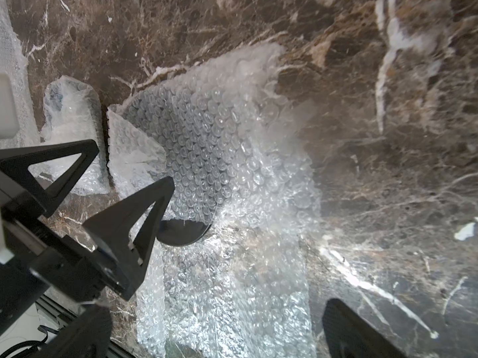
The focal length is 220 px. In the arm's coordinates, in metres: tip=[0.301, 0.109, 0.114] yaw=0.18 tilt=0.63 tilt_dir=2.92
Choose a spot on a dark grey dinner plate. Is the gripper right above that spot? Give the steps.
Dark grey dinner plate: pixel (192, 153)
Spot straight below the gripper: (291, 226)
Offset right in the image ≈ -0.091 m
Offset up in the image ≈ 0.050 m
Image right, in the arm's axes = (cos(yaw), sin(yaw)) = (cos(0.18), sin(0.18)) = (0.984, 0.179)
Image up, in the arm's axes = (-sin(yaw), cos(yaw)) = (-0.179, 0.984)
Move = offset right × image right + offset up × image up = -0.091 × (0.984, 0.179) + 0.050 × (-0.179, 0.984) = (-0.098, 0.033) m
New position = tip + move = (0.301, 0.109) + (-0.098, 0.033) = (0.203, 0.142) m
Distance to move = √((-0.098)² + 0.033²) = 0.103 m
Lined up (within 0.02 m)? 0.103 ≥ 0.02, so no
